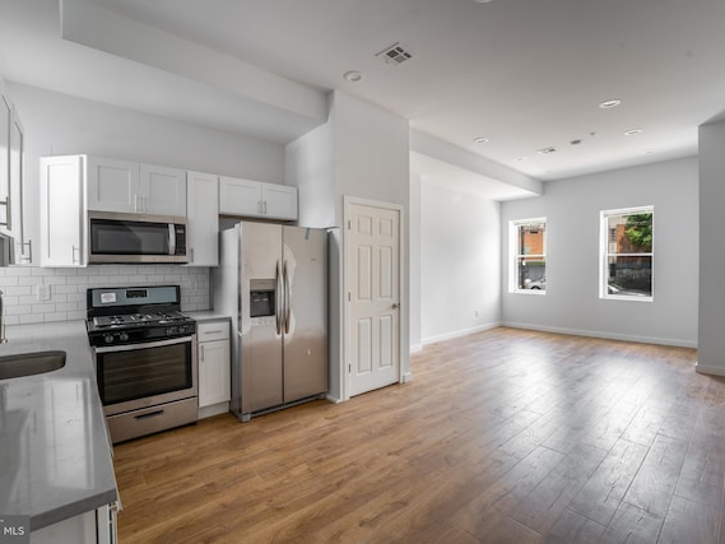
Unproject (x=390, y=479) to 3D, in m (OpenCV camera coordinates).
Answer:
(0.18, 1.33, 2.39)

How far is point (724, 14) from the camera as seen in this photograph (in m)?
2.65

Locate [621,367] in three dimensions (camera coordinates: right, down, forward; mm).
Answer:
(3399, 1260, 5031)

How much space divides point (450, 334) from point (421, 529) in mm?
5104

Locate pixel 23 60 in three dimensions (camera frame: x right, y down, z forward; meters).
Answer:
(-2.54, -1.58, 2.68)

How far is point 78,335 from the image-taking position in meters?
2.42

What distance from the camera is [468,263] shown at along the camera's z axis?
289 inches

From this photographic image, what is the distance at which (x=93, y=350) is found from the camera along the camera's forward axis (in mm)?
2608

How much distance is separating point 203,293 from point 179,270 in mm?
346

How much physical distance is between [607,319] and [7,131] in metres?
8.23

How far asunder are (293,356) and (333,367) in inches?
18.5

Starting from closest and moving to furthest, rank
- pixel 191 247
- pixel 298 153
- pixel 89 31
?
1. pixel 89 31
2. pixel 191 247
3. pixel 298 153

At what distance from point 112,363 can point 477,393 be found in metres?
3.41

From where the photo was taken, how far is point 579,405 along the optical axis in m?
3.66

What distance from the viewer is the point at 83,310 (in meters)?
3.17

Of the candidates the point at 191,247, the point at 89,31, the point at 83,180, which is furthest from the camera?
the point at 191,247

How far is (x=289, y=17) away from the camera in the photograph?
256cm

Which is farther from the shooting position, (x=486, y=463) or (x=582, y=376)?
(x=582, y=376)

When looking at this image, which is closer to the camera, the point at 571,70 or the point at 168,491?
the point at 168,491

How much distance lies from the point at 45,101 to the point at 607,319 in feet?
27.6

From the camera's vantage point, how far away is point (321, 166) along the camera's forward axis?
3.83 m

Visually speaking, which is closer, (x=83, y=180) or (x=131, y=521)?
(x=131, y=521)

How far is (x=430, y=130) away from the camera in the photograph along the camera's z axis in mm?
4805
